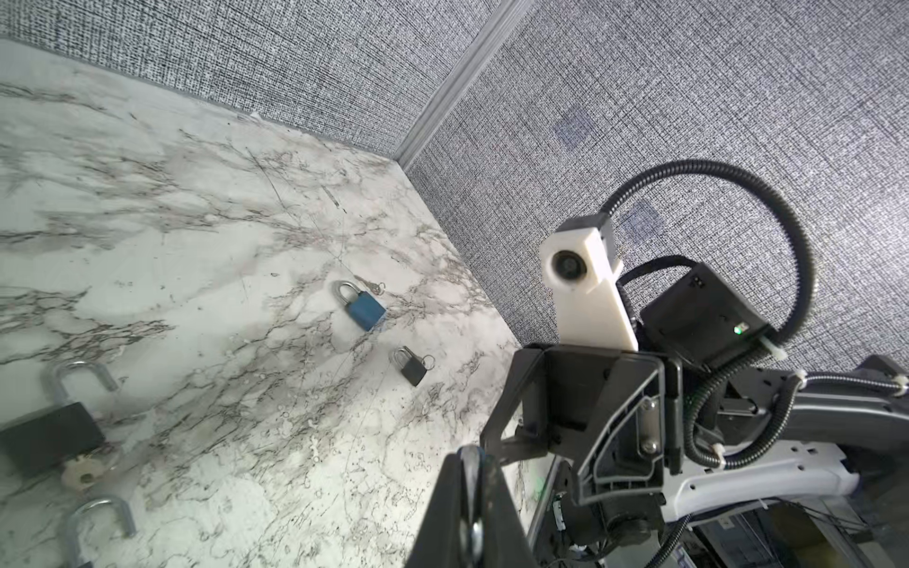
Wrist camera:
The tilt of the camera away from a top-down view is 62°.
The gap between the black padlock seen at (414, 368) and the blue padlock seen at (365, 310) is 46 mm.
